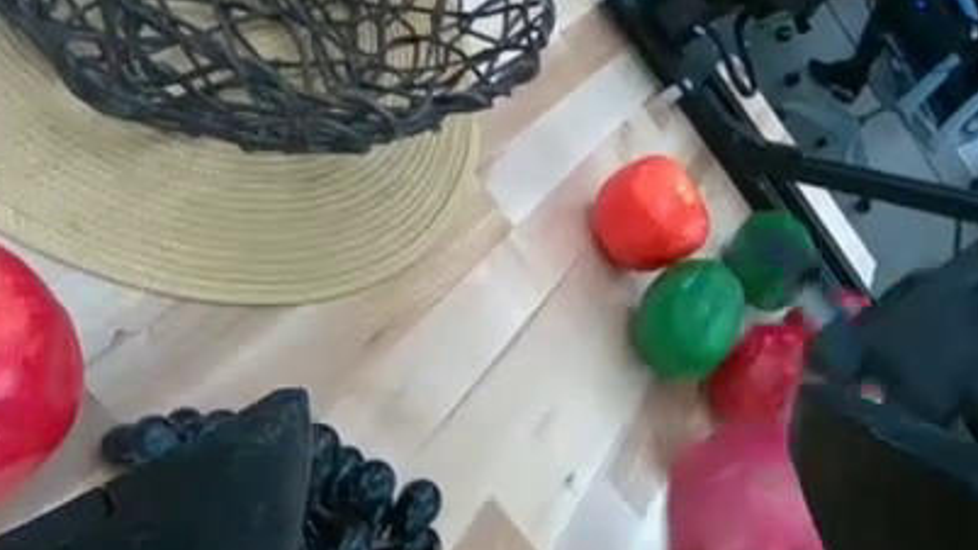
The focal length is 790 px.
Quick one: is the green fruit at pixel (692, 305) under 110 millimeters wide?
yes
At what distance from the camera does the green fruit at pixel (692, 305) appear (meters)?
0.495 meters
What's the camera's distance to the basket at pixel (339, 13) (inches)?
18.1 inches
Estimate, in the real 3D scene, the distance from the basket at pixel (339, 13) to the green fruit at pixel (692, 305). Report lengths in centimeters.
27.7 centimeters
